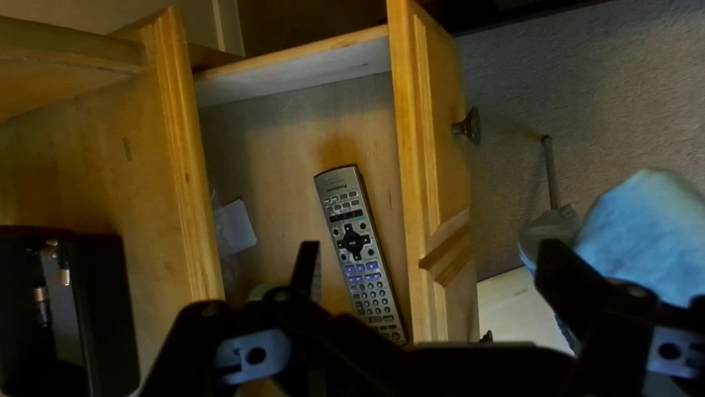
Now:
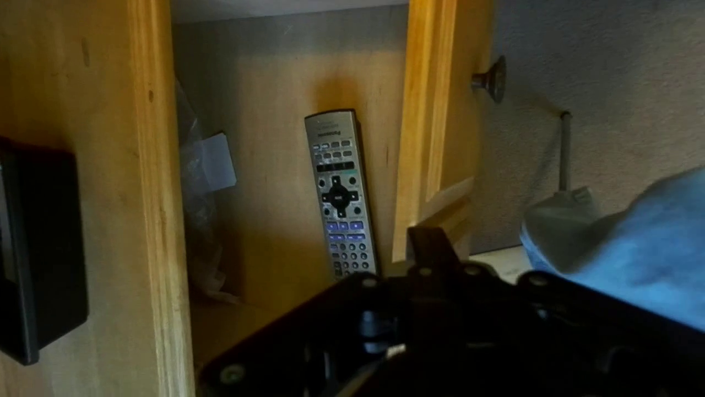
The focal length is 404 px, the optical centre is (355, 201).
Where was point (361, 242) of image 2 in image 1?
[378, 281]
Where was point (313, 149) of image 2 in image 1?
[324, 203]
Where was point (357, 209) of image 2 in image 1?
[370, 251]
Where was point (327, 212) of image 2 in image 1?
[344, 257]
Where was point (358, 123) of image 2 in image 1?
[361, 175]
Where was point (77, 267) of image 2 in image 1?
[129, 336]
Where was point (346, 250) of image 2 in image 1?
[365, 289]
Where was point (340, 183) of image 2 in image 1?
[352, 229]
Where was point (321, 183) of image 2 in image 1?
[335, 232]
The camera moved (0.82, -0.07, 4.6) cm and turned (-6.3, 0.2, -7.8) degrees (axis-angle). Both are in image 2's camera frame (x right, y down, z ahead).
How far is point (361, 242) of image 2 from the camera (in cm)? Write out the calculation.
Match in image 1: (378, 281)
Lens distortion: small
Without the rotation = (378, 281) rotated by (6.3, -0.2, 7.8) degrees = (368, 238)
Shift in x = 368 - 361 = 7 px, too small to triangulate
Depth ~ 39.1 cm
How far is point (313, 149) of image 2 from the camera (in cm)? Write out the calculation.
Match in image 1: (324, 203)
Lens distortion: small
Without the rotation = (324, 203) rotated by (6.3, -0.2, 7.8) degrees = (325, 154)
Shift in x = 325 - 313 = 12 px
Pixels from centre = 325 - 355 = -30 px
Depth = (focal length * move right - pixels from centre * move ahead) / shift = (404 * 0.82 - (-30) * 4.6) / 12 = (331.28 - (-138)) / 12 = 469.28 / 12 = 39.1 cm
